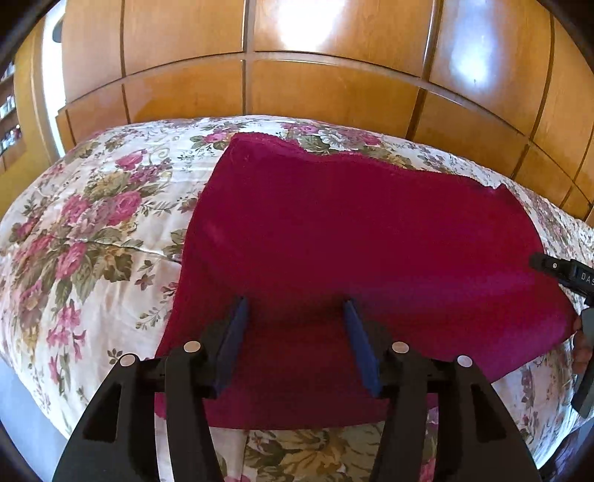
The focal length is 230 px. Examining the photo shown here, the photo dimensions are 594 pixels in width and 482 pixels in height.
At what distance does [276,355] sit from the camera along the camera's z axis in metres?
0.109

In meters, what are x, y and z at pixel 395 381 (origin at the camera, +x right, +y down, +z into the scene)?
(0.032, 0.044, 0.061)

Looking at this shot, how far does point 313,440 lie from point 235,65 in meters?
0.601

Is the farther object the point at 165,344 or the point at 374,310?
the point at 374,310

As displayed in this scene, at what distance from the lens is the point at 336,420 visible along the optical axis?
9.3cm

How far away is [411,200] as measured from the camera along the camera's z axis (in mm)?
184

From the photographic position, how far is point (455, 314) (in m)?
0.126

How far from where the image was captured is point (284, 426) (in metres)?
0.090

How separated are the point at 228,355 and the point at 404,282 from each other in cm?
11.3

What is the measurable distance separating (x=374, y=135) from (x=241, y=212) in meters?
0.324

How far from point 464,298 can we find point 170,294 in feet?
0.679

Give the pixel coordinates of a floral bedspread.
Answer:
(93,230)

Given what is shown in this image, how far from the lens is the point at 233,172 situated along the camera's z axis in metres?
0.184

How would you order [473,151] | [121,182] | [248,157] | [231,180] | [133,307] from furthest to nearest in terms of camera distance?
1. [473,151]
2. [121,182]
3. [248,157]
4. [231,180]
5. [133,307]

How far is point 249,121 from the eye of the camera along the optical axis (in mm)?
353

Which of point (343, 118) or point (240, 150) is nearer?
point (240, 150)

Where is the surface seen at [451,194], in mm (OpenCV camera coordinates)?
(166, -57, 203)

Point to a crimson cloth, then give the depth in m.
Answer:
[352,237], 0.153 m

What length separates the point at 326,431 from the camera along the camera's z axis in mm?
91
